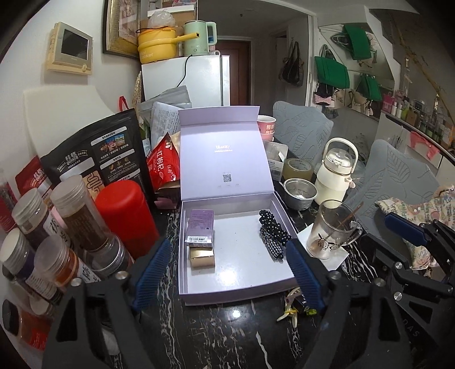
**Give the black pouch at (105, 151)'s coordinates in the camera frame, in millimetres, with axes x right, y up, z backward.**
-249, 83, -288

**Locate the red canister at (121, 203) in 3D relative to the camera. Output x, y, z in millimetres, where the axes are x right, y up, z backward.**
-172, -18, -248

